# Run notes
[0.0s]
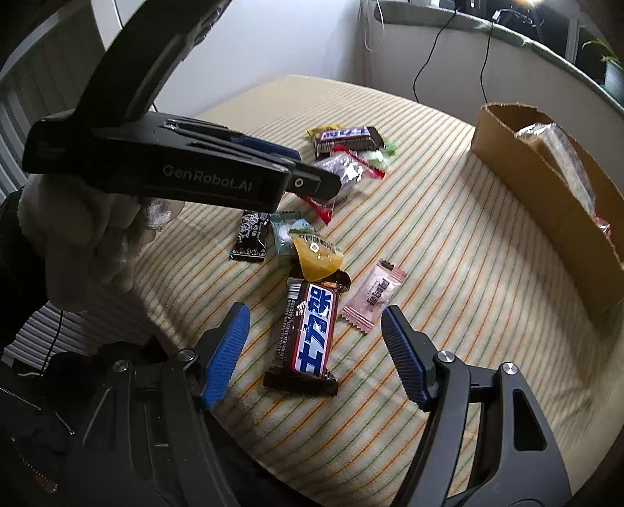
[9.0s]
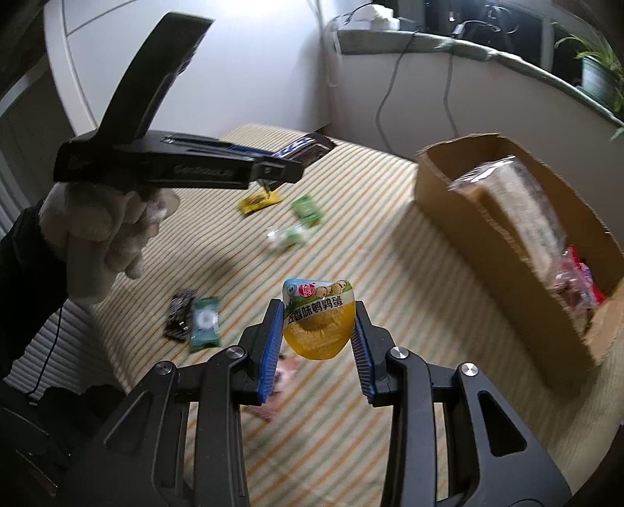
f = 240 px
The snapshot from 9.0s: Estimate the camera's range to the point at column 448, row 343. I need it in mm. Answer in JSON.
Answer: {"value_mm": 150}
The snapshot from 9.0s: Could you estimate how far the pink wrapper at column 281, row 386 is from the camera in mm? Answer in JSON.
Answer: {"value_mm": 146}
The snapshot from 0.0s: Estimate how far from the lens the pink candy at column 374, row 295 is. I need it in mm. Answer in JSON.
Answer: {"value_mm": 148}
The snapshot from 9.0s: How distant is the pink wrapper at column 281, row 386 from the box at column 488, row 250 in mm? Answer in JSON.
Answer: {"value_mm": 186}
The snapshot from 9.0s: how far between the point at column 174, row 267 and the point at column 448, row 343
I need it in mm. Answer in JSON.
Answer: {"value_mm": 271}
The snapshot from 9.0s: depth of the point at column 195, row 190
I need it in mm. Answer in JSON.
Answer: {"value_mm": 325}
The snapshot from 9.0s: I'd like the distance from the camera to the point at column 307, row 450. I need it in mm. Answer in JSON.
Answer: {"value_mm": 116}
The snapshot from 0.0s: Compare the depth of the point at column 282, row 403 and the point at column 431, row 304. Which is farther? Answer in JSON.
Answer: {"value": "point at column 431, row 304"}
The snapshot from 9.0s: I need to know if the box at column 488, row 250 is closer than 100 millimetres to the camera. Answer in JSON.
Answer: {"value": false}
